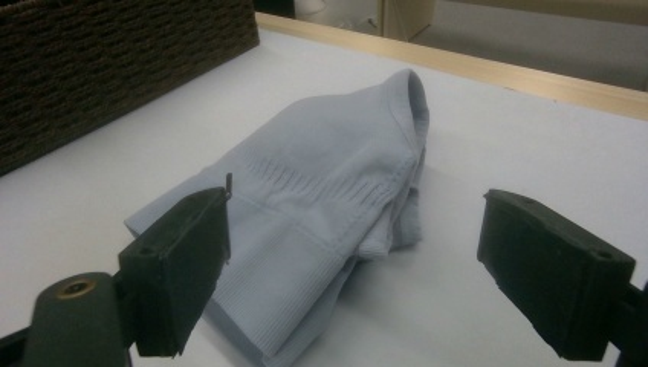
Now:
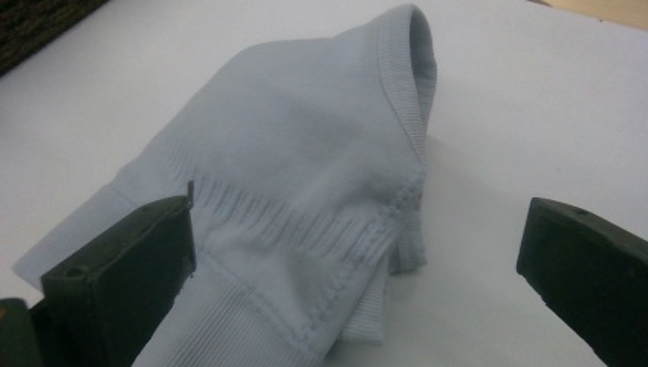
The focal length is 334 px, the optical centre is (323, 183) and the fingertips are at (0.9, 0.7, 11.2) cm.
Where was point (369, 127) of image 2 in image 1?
[379, 132]
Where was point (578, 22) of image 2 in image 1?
[538, 101]
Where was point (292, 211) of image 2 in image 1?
[328, 181]
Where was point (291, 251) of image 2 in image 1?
[323, 201]
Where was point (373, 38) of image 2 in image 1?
[385, 88]
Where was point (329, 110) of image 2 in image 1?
[353, 124]
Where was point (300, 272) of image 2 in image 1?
[329, 211]
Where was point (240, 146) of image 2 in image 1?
[291, 144]
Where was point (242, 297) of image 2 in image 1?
[291, 228]
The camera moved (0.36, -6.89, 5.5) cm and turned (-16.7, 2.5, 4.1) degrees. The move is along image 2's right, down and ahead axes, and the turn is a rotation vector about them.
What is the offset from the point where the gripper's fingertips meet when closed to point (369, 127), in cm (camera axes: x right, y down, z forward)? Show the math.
In image 1: (379, 132)
Lens distortion: small
Corrected for the turn = (379, 132) rotated by (16.7, -2.5, -4.1) degrees = (361, 21)
Disparity in y = 21 - 127 = -106 px
Pixels from centre = 21 - 183 = -162 px
Depth = (focal length × move down - pixels from centre × move ahead) / disparity = (334 × (-6.89) - (-162) × 5.5) / (-106) = (-2301.26 - (-891)) / (-106) = -1410.26 / (-106) = 13.3 cm
Right of the camera = (x - centre x) × depth / focal length = (369 - 323) × 13.3 / 334 = 1.8 cm
Down from the camera = (y - centre y) × depth / focal length = (127 - 183) × 13.3 / 334 = -2.2 cm
From the fingertips = (right, down, depth) - fingertips = (1.8, -2.2, 13.3) - (0.9, 0.7, 11.2) = (0.9, -2.9, 2.1) cm
Would the fingertips close on that exact spot? no
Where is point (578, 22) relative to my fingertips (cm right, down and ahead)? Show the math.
In image 1: (538, 101)
Lens distortion: small
Corrected for the turn = (538, 101) rotated by (16.7, -2.5, -4.1) degrees = (534, -27)
Disparity in y = -27 - 22 = -49 px
Pixels from centre = -27 - 183 = -210 px
Depth = (focal length × move down - pixels from centre × move ahead) / disparity = (334 × (-6.89) - (-210) × 5.5) / (-49) = (-2301.26 - (-1155)) / (-49) = -1146.26 / (-49) = 23.4 cm
Right of the camera ≈ 18.1 cm
Down from the camera ≈ -11.4 cm
From the fingertips = (right, down, depth) - fingertips = (18.1, -11.4, 23.4) - (0.9, 0.7, 11.2) = (17.2, -12.1, 12.2) cm
Would the fingertips close on that exact spot? no
